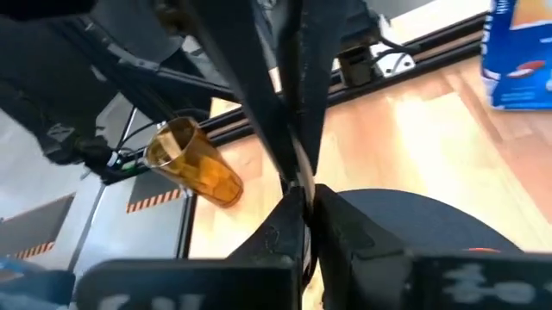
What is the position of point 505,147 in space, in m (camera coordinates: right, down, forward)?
(0.290, -0.007, 0.348)

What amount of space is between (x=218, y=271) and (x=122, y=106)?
3.832 meters

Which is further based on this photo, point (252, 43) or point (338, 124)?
point (338, 124)

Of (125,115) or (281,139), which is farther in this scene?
(125,115)

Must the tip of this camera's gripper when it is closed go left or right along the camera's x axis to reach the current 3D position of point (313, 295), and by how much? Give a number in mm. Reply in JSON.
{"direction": "right", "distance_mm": 35}

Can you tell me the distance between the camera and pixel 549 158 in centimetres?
32.1

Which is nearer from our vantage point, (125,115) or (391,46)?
(391,46)

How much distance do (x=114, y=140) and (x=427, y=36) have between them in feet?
10.300

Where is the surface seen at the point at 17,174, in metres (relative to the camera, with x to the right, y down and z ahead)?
(-3.108, 0.258, 3.362)

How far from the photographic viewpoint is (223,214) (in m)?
0.483

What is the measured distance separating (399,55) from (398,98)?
3.15 inches

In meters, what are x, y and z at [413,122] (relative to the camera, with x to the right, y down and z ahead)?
(0.213, -0.047, 0.427)

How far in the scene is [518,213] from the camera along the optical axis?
304 millimetres

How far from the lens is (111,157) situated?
671 mm

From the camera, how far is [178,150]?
17.36 inches

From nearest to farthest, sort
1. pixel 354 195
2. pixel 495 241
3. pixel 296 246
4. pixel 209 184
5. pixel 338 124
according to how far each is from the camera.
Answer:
pixel 296 246
pixel 495 241
pixel 354 195
pixel 209 184
pixel 338 124

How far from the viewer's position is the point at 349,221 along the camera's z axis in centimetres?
7.4

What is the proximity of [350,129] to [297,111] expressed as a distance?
15.43 inches

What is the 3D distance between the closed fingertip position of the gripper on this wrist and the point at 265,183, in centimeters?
37.6

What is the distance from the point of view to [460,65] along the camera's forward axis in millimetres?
452

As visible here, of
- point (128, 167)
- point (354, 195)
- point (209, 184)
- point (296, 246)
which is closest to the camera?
point (296, 246)

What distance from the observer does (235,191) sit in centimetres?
48.1

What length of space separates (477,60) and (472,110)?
10.5 centimetres

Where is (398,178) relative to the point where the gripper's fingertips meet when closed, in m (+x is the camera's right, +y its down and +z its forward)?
(0.161, 0.017, 0.277)

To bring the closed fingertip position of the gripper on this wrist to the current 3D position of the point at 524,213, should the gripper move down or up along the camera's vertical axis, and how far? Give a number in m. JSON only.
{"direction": "down", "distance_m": 0.047}

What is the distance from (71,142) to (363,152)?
58.1 centimetres

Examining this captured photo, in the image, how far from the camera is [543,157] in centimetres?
32.4
